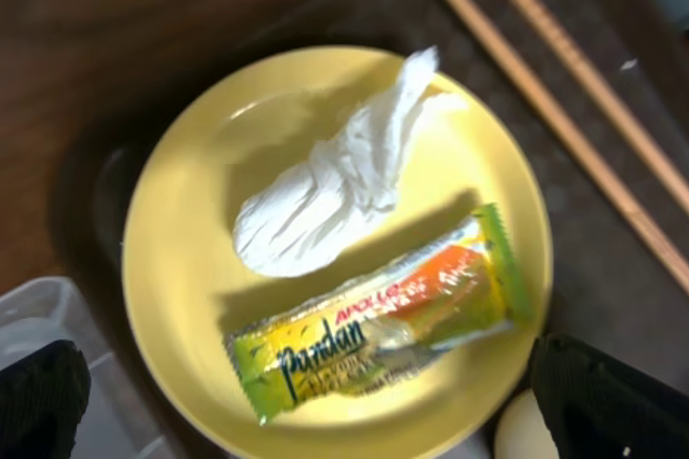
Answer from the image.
Measure longest side of the wrapper at pixel (354, 341). Reply in plain English.
At full length, the wrapper at pixel (354, 341) measures close to 13.4 centimetres.
The wrapper at pixel (354, 341) — how wide is it in reality? Reply in plain English.
The real-world width of the wrapper at pixel (354, 341) is close to 4.8 centimetres.
Measure the yellow plate at pixel (247, 132) to the wrapper at pixel (354, 341), straight line. Reply in plain English.
Measured in 3D, the distance from the yellow plate at pixel (247, 132) to the wrapper at pixel (354, 341) is 10.7 centimetres.
